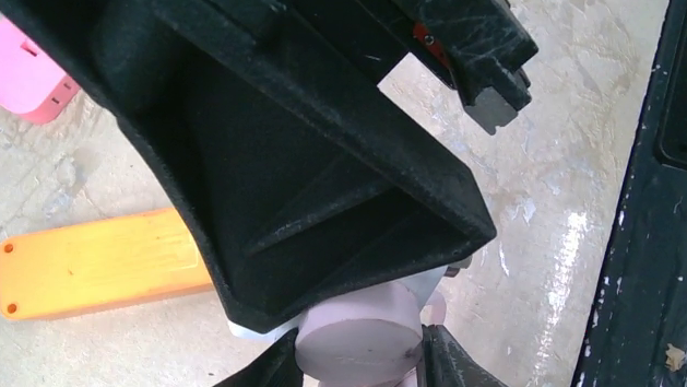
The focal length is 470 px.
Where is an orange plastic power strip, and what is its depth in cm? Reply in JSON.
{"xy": [115, 262], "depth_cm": 27.3}
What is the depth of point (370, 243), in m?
0.104
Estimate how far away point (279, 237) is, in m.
0.100
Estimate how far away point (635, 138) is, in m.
0.318
